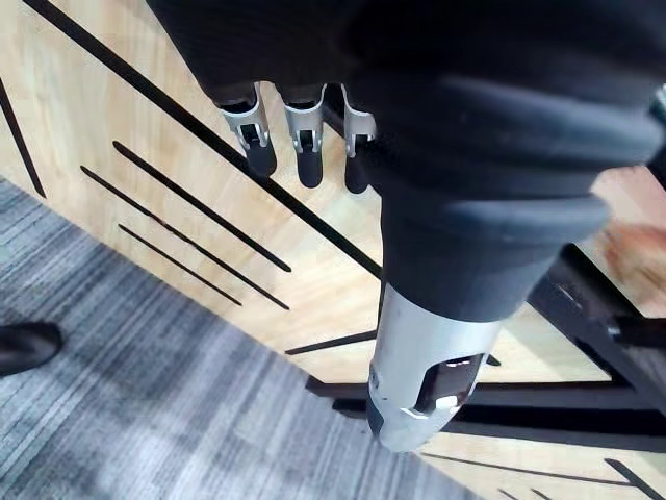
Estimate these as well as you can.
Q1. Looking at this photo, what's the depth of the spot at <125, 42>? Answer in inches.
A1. 6.8 inches.

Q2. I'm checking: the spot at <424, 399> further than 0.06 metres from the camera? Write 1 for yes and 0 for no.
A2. 1

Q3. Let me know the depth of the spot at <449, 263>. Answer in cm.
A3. 6.0 centimetres.

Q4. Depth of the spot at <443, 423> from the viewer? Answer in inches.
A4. 3.5 inches.

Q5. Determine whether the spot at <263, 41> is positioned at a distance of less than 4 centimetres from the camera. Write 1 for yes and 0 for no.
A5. 0

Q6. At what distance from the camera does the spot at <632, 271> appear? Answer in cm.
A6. 14.7 centimetres.

